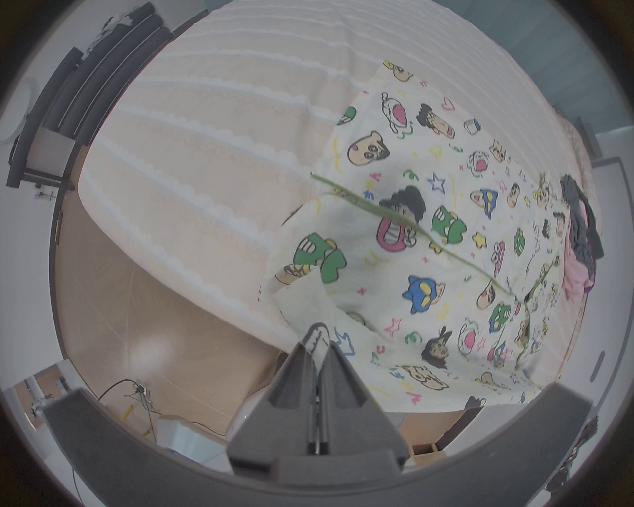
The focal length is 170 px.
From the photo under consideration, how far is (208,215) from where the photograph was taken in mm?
159

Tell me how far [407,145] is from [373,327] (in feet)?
0.679

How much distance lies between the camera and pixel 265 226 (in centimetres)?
16.0

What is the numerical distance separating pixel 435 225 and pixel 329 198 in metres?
0.120

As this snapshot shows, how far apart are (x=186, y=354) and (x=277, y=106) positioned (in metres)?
0.955

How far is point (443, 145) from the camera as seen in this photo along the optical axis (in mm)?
163

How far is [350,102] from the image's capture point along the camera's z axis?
0.160m

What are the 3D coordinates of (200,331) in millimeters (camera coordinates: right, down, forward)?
(-490, 327, 601)

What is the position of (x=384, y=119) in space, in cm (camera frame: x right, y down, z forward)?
(7.9, -15.6, 16.1)

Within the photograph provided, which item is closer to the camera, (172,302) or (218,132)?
(218,132)

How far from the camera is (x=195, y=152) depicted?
0.513 ft

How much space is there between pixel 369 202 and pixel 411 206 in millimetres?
49

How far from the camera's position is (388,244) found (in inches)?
6.37

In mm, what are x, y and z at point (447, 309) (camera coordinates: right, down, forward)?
(154, 65, 165)

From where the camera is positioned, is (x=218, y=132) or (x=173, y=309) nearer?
(x=218, y=132)

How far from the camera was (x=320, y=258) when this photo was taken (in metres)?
0.159

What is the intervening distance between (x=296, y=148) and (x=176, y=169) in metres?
0.146

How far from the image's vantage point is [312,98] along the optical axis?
15.8cm

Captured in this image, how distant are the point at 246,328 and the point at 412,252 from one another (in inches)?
7.75

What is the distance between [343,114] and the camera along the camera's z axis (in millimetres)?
160

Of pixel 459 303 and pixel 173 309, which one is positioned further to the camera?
pixel 173 309
